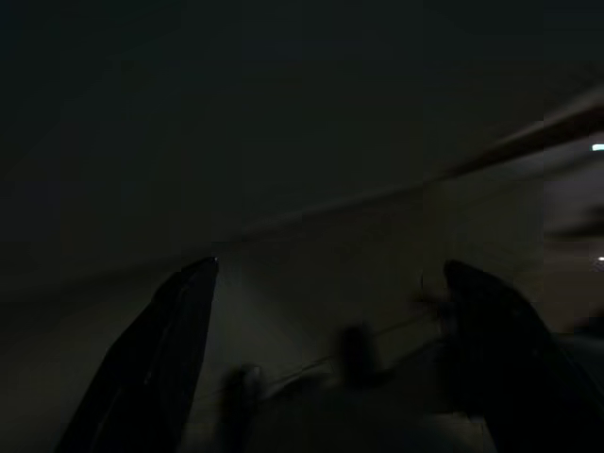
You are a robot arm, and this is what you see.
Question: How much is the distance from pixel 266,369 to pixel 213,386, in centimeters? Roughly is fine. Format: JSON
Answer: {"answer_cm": 10}

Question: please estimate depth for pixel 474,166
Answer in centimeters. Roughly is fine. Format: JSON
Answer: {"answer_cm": 81}

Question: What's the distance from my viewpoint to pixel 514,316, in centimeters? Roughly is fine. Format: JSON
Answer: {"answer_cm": 8}

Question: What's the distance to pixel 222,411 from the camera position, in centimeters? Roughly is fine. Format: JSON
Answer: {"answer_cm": 62}

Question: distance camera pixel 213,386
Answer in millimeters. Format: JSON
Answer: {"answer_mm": 637}

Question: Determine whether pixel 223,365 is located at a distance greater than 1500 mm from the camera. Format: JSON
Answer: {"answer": false}

